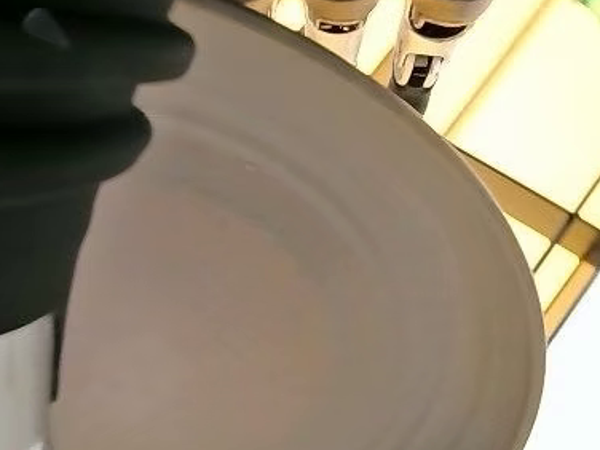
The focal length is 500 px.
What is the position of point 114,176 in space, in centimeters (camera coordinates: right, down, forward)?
(-2.2, -0.6, 5.9)

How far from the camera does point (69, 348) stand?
0.135 meters

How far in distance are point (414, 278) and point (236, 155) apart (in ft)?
0.208

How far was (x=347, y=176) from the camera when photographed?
4.71 inches

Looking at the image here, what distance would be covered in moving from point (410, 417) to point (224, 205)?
0.297 feet

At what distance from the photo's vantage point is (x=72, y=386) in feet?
0.461

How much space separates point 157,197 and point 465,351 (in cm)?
10.0

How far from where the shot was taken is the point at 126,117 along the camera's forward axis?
0.195 feet

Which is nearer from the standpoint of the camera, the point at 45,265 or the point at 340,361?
the point at 45,265

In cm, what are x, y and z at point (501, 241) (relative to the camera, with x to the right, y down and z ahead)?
(4.8, 0.4, 12.5)

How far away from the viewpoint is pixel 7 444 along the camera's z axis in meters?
0.065

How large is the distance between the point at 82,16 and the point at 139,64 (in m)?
0.011

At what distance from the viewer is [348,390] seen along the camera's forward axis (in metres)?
0.160

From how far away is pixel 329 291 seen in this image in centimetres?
15.9

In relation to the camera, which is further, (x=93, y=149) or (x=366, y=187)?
(x=366, y=187)

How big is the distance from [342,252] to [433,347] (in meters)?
0.041

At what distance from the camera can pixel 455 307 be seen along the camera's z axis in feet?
0.477

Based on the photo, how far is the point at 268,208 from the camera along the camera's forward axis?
0.139 metres

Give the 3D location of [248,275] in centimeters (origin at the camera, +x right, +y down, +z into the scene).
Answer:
(-1.6, 1.6, 15.4)

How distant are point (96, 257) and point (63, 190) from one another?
3.39 inches
